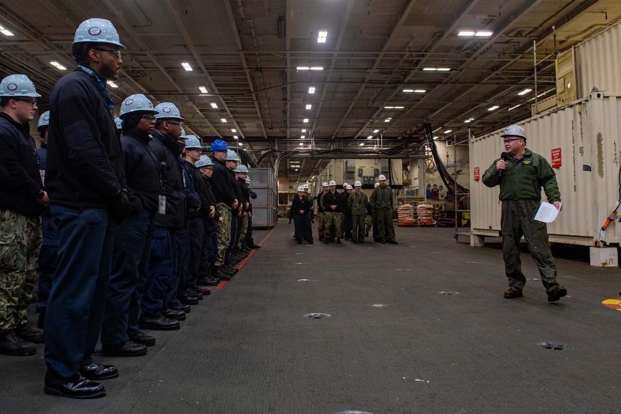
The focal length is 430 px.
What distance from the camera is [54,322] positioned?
2.37 metres

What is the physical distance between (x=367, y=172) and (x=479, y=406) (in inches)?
992

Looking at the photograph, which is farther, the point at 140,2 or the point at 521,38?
the point at 521,38

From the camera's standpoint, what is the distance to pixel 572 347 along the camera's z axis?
3234 millimetres

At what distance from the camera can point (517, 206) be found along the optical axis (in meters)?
5.10

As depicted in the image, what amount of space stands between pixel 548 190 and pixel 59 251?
4894mm

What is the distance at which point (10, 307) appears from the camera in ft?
10.6

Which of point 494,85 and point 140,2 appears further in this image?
point 494,85

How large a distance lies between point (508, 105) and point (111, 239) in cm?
2488

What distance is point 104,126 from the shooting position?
253cm

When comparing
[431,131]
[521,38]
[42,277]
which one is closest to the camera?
[42,277]

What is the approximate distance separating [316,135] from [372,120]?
218 inches

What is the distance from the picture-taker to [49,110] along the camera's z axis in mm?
2482

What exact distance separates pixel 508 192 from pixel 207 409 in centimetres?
431

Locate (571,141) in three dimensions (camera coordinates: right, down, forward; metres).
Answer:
(4.92, -1.23, 8.16)

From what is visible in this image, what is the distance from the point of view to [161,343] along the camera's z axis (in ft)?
11.1

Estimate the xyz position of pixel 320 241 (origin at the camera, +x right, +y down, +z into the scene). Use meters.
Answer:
(0.35, 1.17, 14.89)

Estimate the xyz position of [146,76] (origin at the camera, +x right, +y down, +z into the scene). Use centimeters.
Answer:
(-687, -545, 1812)

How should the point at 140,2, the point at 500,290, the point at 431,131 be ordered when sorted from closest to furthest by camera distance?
the point at 500,290 < the point at 140,2 < the point at 431,131

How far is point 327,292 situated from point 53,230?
10.4ft

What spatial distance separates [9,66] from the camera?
51.4ft

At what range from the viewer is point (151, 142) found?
3930mm
